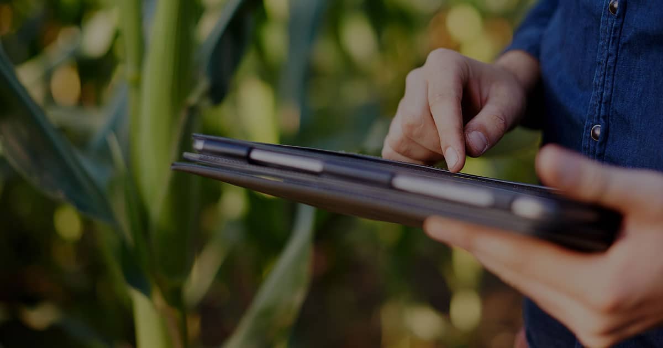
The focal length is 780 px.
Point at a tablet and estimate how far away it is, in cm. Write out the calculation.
Pixel: (401, 190)
Opposite edges: (185, 153), (616, 226)
Apparent size = sqrt((616 - 185)**2 + (226 - 153)**2) = 437 px
Physical size ~ 23.5 cm
Depth = focal length * physical size / apparent size = 780 * 23.5 / 437 = 41.9 cm
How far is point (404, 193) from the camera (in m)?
0.410
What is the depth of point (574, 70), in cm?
59.4
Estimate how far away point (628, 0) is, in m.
0.534
